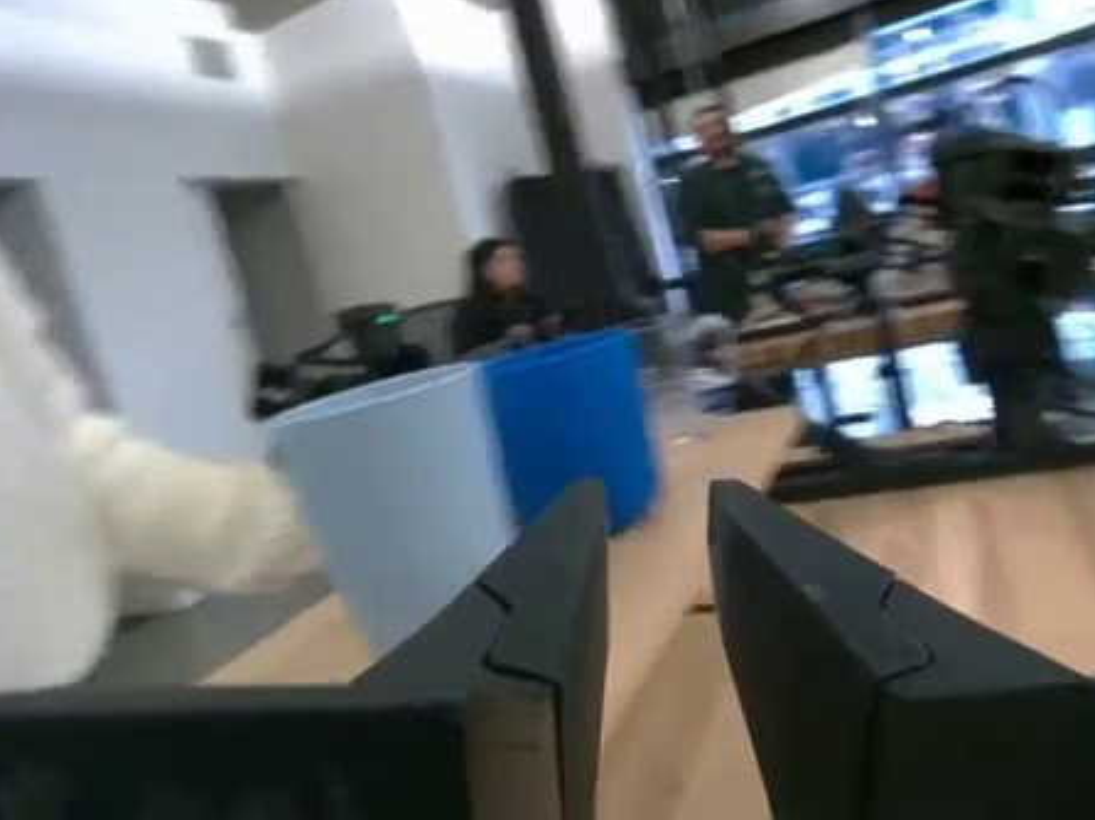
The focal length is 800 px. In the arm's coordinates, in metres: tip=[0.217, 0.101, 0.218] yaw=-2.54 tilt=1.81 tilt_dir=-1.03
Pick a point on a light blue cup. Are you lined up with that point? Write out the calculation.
Light blue cup: at (389, 450)
Spot straight below the gripper: below the image
Offset right in the image ≈ -0.082 m
Offset up in the image ≈ 0.145 m
Image right, in the arm's axes = (cos(yaw), sin(yaw)) = (cos(-2.54), sin(-2.54)) = (-0.824, -0.566)
Image up, in the arm's axes = (-sin(yaw), cos(yaw)) = (0.566, -0.824)
Move = offset right * image right + offset up * image up = -0.082 * (-0.824, -0.566) + 0.145 * (0.566, -0.824) = (0.150, -0.073) m
Goal = tip + move = (0.217, 0.101) + (0.150, -0.073) = (0.367, 0.028) m
Length of the move = sqrt(0.150^2 + (-0.073)^2) = 0.167 m
Lined up (within 0.02 m)? 0.167 >= 0.02, so no
